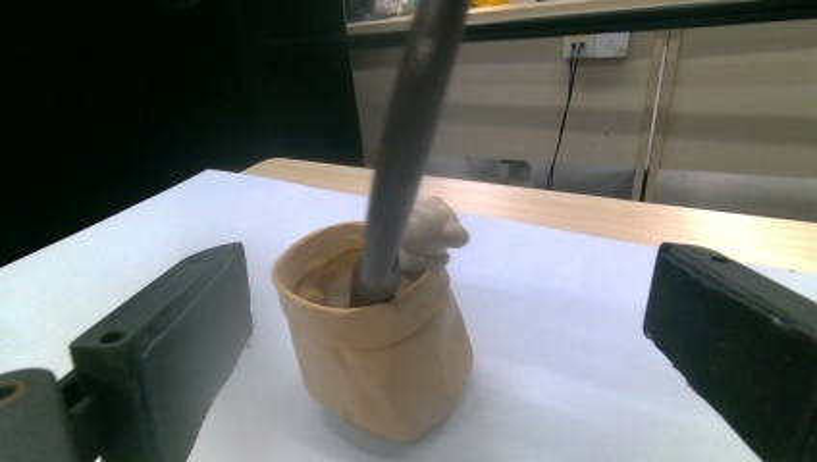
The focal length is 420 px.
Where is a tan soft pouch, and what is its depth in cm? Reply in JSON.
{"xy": [384, 351], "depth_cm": 16.1}
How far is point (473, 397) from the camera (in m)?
0.20
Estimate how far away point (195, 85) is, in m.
1.35
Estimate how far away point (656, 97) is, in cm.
117.6
